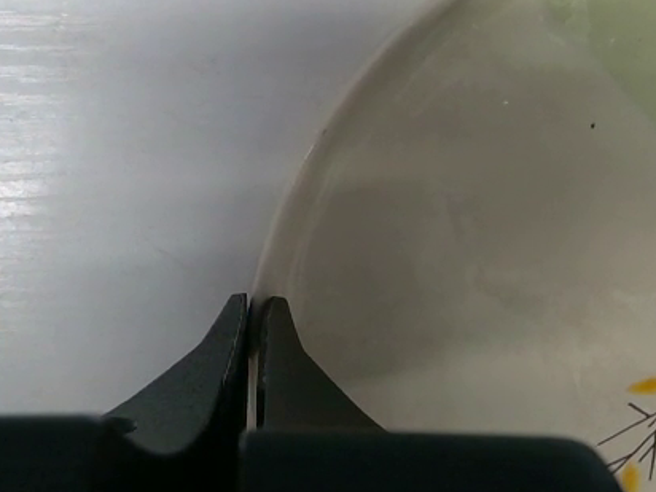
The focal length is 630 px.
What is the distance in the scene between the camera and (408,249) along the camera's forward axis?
6.05 inches

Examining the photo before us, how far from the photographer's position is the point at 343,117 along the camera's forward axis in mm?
142

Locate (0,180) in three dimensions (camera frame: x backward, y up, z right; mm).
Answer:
(-130, 14, -71)

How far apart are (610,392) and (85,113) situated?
0.160 metres

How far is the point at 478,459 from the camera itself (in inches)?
1.30

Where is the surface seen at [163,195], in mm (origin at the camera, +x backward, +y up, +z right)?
(-141, 12, -38)

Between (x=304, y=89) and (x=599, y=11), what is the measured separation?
2.74 inches

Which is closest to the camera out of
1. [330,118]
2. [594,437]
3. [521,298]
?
[330,118]

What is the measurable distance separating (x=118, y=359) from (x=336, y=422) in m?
0.091

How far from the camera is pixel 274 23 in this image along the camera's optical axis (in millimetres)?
134

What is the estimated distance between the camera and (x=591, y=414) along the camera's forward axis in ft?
0.613

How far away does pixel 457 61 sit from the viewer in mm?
142

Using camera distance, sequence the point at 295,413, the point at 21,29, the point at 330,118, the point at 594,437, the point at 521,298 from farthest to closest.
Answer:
the point at 594,437, the point at 521,298, the point at 330,118, the point at 21,29, the point at 295,413

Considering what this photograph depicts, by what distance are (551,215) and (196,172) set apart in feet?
0.288

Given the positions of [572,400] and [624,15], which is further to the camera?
[572,400]

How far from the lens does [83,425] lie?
3.3 cm

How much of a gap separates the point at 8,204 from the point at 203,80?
2.01 inches

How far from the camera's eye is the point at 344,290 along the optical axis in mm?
154

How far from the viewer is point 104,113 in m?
0.131

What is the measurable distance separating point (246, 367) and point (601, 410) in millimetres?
131

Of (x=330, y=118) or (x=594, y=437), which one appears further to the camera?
(x=594, y=437)

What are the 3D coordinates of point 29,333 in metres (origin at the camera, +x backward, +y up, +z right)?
(-0.144, -0.021, -0.071)

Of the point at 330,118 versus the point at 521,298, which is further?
the point at 521,298
